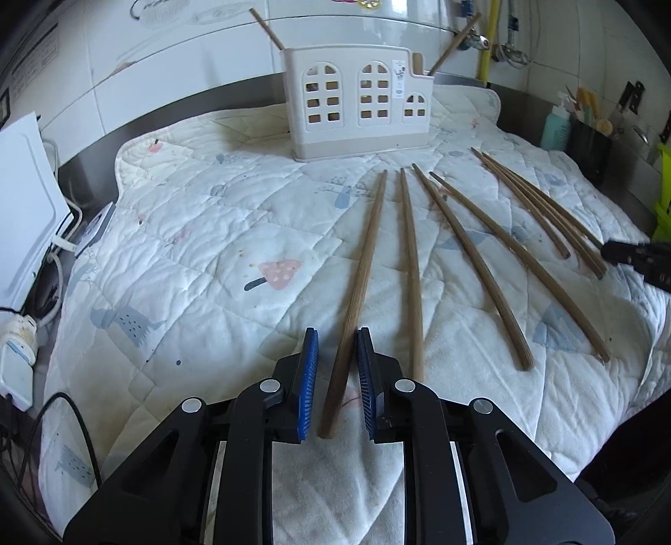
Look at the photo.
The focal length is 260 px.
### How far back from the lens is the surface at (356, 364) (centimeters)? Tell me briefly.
Roughly 11.7cm.

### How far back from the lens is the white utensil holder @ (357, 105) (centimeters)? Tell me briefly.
Roughly 25.5cm.

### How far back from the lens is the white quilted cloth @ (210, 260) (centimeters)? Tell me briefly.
Roughly 17.2cm.

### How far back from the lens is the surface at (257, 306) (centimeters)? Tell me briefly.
Roughly 14.2cm.

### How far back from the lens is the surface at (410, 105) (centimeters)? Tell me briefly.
Roughly 27.2cm.

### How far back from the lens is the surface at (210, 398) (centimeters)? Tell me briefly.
Roughly 10.3cm.

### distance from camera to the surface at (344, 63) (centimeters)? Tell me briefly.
Estimated at 21.3cm.

